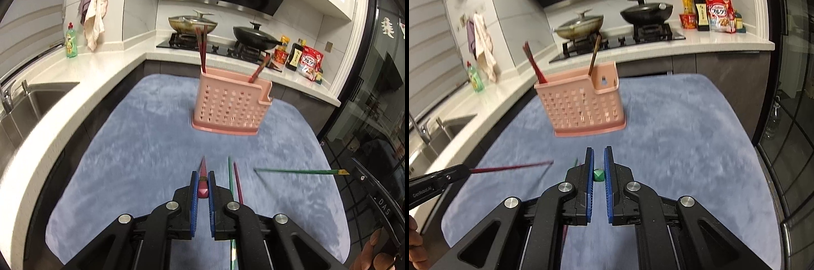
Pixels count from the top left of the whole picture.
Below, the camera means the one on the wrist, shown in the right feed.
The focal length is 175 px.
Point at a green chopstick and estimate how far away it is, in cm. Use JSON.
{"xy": [599, 176], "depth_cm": 10.8}
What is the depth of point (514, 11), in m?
0.86
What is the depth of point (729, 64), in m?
0.67
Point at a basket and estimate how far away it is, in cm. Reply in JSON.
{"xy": [582, 104], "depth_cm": 38.0}
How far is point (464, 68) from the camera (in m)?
0.94
